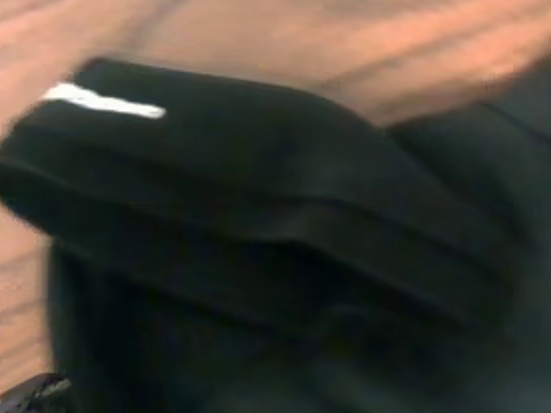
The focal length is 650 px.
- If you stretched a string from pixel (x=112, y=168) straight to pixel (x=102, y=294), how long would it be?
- around 3.7 cm
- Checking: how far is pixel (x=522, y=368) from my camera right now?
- around 17.4 cm
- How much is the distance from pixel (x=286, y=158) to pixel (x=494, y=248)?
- around 6.7 cm
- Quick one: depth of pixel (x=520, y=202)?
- around 18.5 cm
